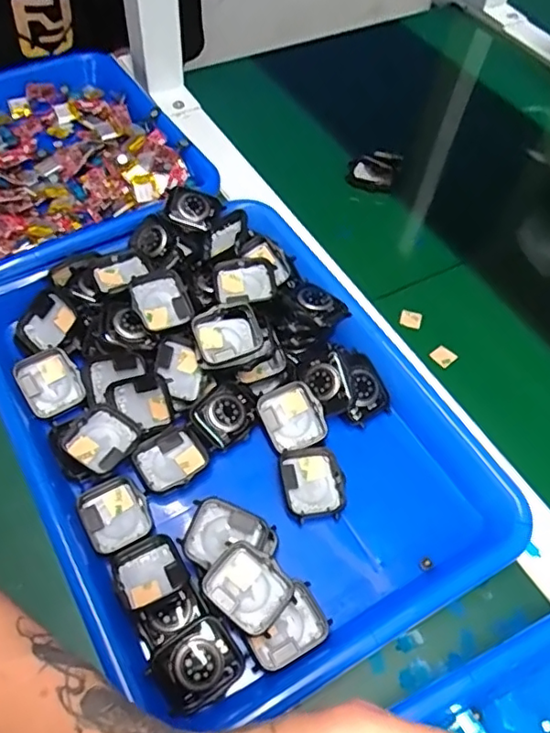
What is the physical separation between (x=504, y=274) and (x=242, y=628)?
1.581m

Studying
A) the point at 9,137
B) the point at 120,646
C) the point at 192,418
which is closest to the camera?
the point at 120,646

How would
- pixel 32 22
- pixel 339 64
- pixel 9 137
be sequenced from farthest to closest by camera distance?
1. pixel 339 64
2. pixel 32 22
3. pixel 9 137

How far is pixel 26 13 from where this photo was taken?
25.05 inches

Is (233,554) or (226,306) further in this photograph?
(226,306)

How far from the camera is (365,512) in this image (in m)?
0.355

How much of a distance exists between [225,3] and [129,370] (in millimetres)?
1067

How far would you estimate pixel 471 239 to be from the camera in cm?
134.6

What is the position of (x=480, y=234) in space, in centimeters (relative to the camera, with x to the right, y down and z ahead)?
(45.8, -29.2, 133.4)

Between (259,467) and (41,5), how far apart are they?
58.4 centimetres

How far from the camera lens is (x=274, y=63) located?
0.709m

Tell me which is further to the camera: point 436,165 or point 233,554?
point 436,165

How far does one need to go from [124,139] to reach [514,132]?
0.913 metres

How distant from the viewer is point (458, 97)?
0.820 m

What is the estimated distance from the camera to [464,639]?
0.321m

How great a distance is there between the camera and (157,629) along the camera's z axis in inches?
11.76

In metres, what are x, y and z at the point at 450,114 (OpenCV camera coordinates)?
(0.245, -0.351, 0.845)

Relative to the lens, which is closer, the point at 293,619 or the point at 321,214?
the point at 293,619

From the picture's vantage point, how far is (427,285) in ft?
2.431

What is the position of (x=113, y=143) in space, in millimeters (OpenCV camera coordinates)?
(-144, -197, 518)

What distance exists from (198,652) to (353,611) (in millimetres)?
90

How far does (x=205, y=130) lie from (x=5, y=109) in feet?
0.639

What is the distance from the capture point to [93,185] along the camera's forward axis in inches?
19.05
